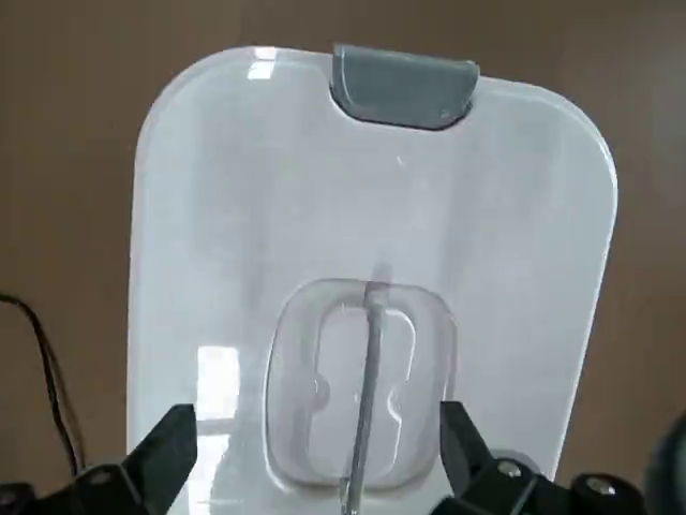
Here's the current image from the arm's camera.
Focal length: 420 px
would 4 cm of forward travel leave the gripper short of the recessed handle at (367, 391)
yes

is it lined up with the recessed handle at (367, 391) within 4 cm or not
yes

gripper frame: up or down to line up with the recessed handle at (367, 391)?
down

